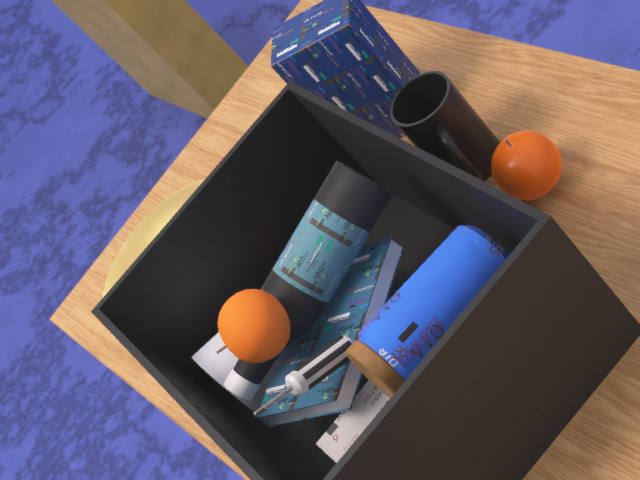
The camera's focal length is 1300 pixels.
From the lens, the screwdriver at pixel [313, 370] is about 1.08 meters away.
Of the jar at pixel [425, 308] and the mug at pixel [446, 125], the one farther from the camera is the mug.
Pixel [269, 226] lies at roughly 1.33 meters from the camera.
Measured from the camera, the box at pixel [343, 59] is 1.33 meters away.
The photo places pixel [548, 353] at a depth of 1.03 meters.
Relative to the camera, pixel [174, 264] sits at a depth of 1.29 meters.
